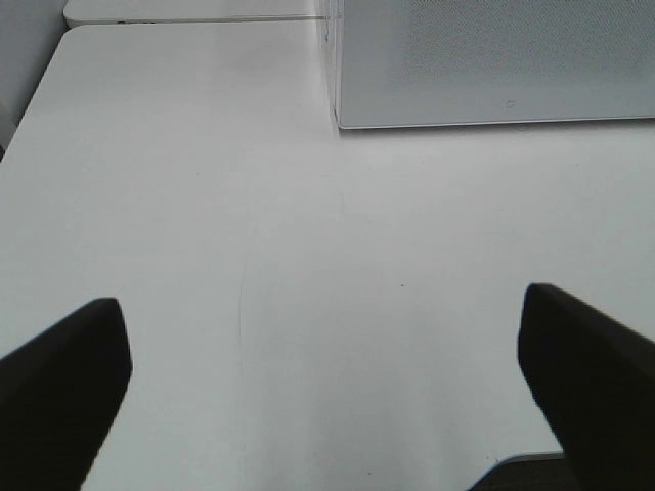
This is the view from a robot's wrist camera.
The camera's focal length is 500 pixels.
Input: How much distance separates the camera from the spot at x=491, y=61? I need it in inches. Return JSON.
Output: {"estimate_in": 19}
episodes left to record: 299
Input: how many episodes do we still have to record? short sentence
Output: There are 299 episodes left to record.
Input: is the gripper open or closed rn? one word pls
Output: Open
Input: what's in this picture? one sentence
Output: A wrist camera view of a mostly bare, pale work surface with two dark gripper fingers at the lower corners and a grey panel with a fine dotted texture at the top right.
